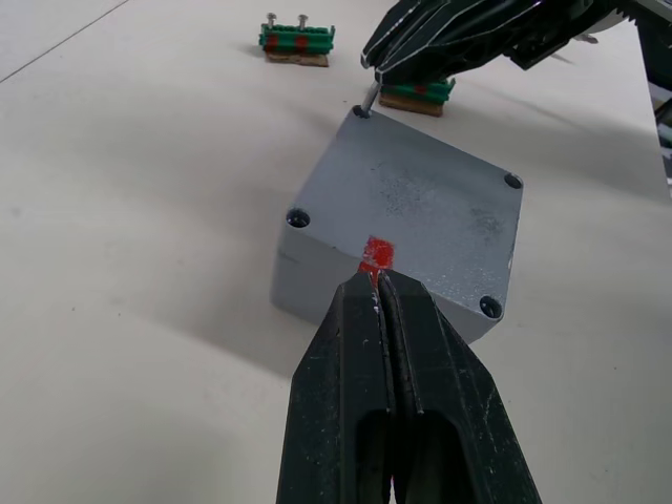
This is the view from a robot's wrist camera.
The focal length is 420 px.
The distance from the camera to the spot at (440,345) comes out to 6.6 cm.
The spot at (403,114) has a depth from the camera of 25.8 cm.
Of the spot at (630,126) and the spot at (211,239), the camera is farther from the spot at (630,126).
